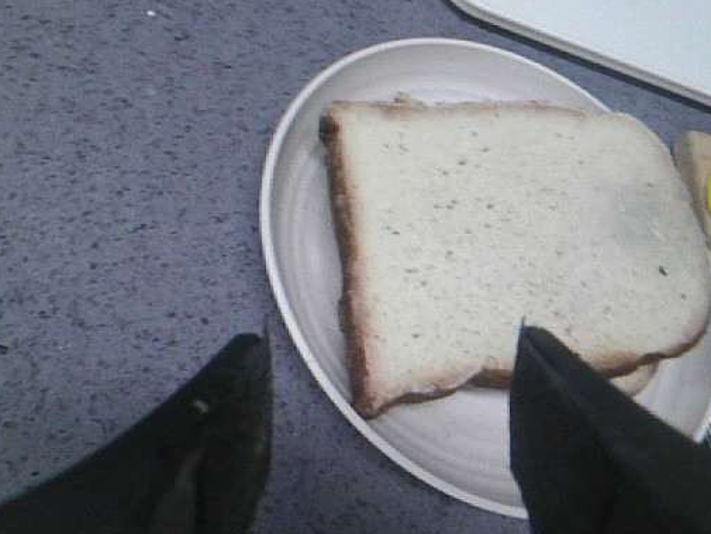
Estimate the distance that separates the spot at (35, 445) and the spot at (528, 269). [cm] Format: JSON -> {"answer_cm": 16.6}
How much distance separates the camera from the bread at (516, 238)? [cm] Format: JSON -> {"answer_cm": 24.5}
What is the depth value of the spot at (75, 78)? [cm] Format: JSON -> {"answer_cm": 26.7}
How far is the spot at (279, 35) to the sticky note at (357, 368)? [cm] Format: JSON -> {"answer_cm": null}
